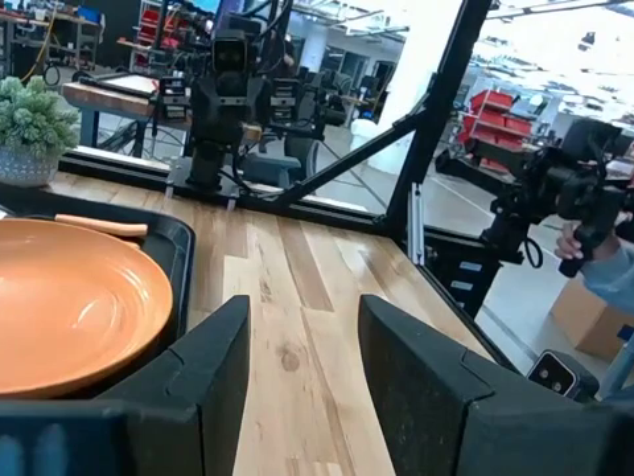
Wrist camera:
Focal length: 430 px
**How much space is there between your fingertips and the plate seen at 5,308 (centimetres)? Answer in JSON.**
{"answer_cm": 35.0}

